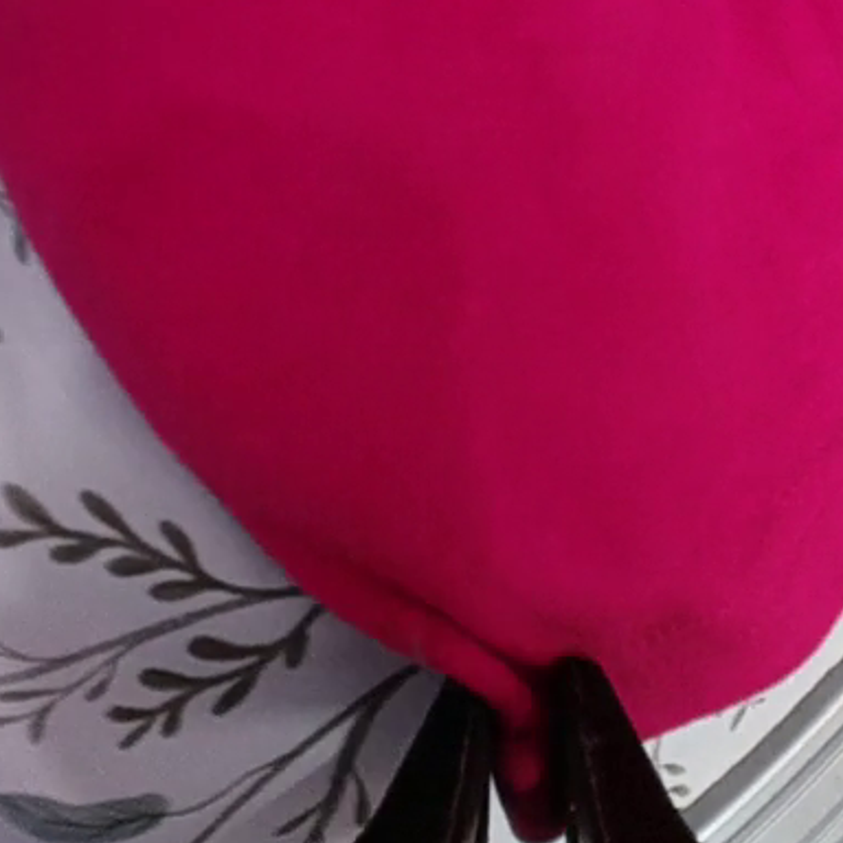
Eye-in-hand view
In the wrist camera view, aligning the jaws with the red cloth seen at x=558, y=189 takes a move of 0.4 centimetres to the right and 6.3 centimetres up.
Looking down the gripper's axis, the fingertips are behind the red cloth seen at x=558, y=189 by 2.2 centimetres.
